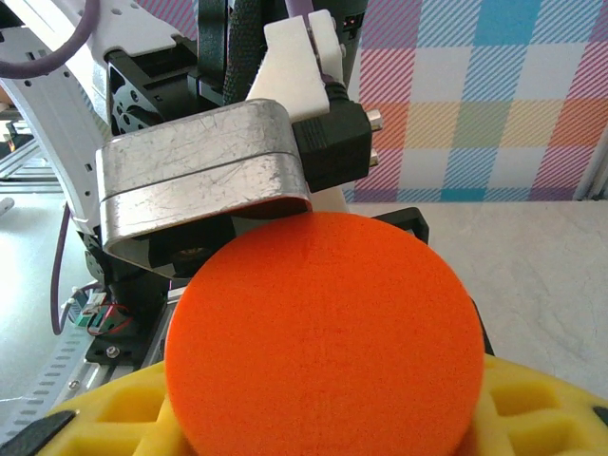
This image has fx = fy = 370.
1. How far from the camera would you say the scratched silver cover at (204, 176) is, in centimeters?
6.8 cm
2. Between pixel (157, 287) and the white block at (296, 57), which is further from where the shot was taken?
Pixel (157, 287)
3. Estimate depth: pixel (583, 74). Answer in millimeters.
604 mm
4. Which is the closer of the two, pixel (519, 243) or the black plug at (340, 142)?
The black plug at (340, 142)
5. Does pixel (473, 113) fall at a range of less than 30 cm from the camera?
No
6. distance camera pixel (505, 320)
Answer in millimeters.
464 mm
